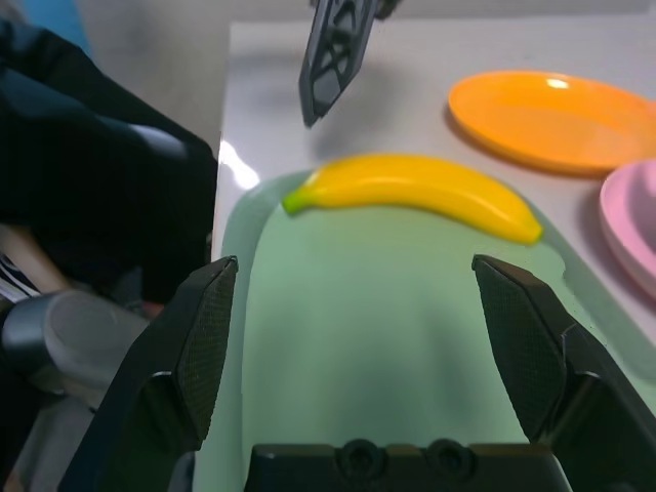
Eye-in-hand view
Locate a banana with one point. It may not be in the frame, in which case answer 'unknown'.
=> column 415, row 192
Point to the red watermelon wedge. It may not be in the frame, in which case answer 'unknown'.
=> unknown
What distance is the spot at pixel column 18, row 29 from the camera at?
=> 55.2 centimeters
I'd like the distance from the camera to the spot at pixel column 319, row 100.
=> 28.7 centimeters
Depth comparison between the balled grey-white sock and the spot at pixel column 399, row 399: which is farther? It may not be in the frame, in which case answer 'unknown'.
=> unknown
